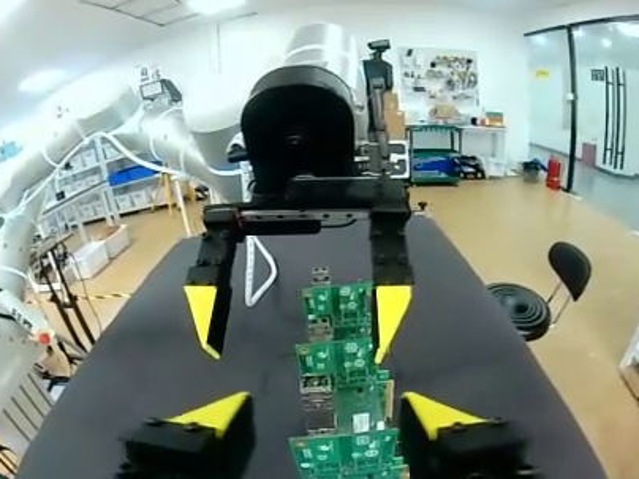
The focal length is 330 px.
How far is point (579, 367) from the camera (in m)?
1.19
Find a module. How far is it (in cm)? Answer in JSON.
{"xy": [353, 470], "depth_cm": 17.6}
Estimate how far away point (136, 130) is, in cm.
47.5
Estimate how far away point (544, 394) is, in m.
0.32
